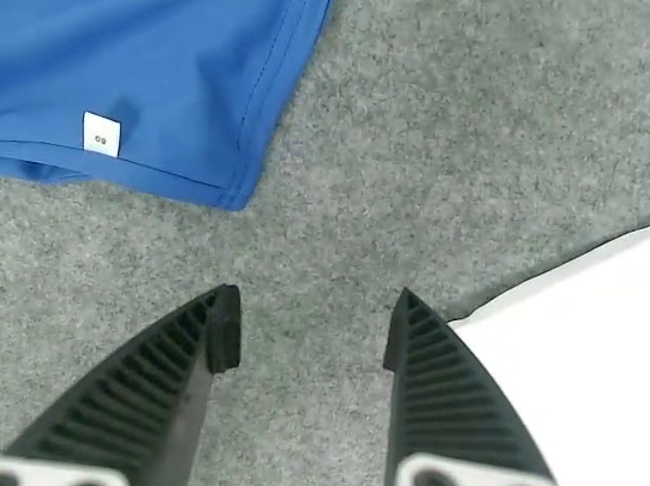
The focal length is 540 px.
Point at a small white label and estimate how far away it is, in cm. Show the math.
Pixel: (101, 130)
Endpoints: (100, 153), (102, 116)
Span in the image = √((102 - 100)² + (153 - 116)²) = 37 px
Physical span ≈ 1.6 cm
Depth = focal length × physical span / span in the image = 540 × 1.6 / 37 = 23.4 cm
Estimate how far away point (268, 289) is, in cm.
27.5
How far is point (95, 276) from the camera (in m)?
0.260
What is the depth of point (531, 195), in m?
0.288
